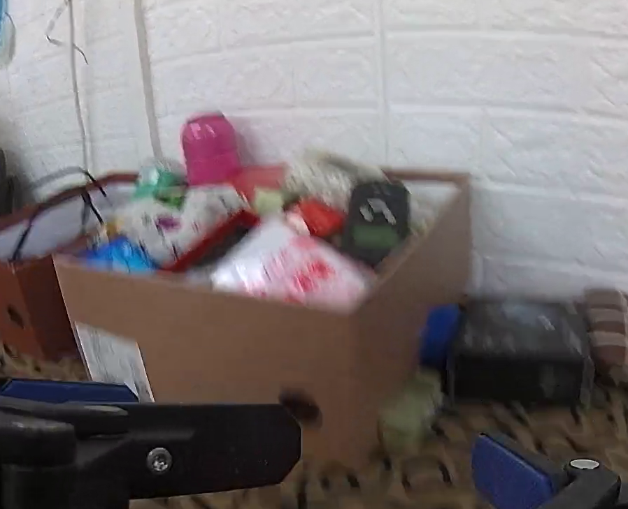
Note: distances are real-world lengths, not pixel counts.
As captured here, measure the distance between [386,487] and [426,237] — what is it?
0.174m

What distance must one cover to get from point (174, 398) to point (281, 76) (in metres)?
0.376

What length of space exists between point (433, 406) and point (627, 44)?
0.367 metres

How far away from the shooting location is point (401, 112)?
522 millimetres

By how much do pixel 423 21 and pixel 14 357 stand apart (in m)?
0.539

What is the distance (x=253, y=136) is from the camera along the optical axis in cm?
61.4

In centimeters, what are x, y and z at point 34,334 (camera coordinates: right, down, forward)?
(-27.2, 7.3, 45.4)

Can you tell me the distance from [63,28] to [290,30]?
410mm

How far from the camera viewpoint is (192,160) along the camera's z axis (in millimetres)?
585

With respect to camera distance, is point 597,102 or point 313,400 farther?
point 597,102

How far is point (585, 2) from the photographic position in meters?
0.395

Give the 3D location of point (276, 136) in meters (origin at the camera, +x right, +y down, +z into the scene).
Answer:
(-0.043, -0.138, 0.599)

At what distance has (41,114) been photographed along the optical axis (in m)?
0.790

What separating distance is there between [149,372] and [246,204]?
0.498ft

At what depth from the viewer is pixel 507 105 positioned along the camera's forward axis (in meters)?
0.468

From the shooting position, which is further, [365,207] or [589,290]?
[589,290]

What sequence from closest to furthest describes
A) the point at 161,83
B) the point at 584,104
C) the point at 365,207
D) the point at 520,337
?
the point at 520,337 → the point at 365,207 → the point at 584,104 → the point at 161,83

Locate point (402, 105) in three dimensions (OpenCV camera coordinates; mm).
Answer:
(90, -154, 519)

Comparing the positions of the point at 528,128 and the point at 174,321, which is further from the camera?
the point at 528,128

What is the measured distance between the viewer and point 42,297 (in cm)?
45.2

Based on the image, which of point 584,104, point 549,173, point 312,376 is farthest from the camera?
point 549,173

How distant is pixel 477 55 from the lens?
0.464m

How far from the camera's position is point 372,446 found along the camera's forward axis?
1.047ft
